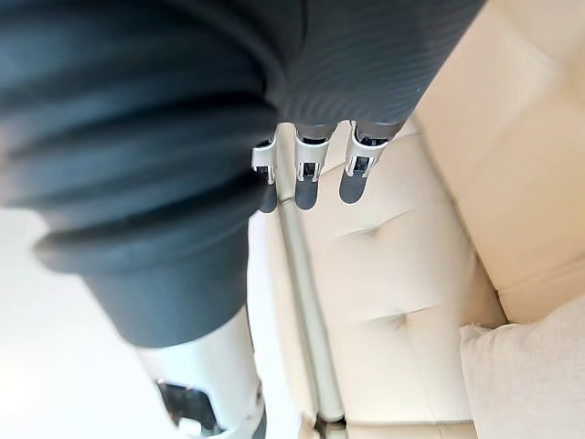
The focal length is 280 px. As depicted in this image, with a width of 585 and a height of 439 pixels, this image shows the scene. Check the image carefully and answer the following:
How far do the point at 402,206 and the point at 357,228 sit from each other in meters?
0.114

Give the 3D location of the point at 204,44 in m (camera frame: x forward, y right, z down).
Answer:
(0.044, -0.013, -0.030)

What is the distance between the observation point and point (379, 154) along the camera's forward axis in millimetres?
146

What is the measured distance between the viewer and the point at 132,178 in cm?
5.1

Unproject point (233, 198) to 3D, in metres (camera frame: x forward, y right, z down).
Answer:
(0.063, -0.012, -0.008)

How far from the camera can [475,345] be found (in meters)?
0.401

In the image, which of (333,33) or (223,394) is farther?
(223,394)

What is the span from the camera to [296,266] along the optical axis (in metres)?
0.783

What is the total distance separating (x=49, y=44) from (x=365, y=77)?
0.214ft

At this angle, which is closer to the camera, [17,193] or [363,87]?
[17,193]

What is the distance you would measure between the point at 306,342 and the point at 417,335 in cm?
28.2

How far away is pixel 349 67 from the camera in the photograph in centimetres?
6.8

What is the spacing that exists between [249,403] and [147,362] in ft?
0.116

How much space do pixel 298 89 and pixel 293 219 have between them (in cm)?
75.4

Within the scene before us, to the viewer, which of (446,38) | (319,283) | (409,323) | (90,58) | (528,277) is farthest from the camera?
(319,283)

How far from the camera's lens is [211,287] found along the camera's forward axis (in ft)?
0.226

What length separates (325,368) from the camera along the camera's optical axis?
664 millimetres

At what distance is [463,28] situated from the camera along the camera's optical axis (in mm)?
66

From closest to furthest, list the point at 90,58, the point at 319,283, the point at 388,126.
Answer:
the point at 90,58, the point at 388,126, the point at 319,283

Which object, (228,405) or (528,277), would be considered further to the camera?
(528,277)

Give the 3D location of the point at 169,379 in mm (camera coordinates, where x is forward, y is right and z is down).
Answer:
(74, -31, 40)

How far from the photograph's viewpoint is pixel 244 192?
0.065m

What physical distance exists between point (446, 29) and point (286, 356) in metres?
0.771
